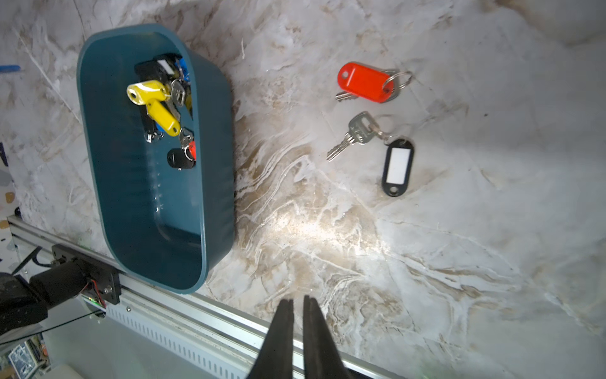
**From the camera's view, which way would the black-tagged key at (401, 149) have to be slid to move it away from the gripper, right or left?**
right

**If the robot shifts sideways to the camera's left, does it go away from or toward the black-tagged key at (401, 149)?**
away from

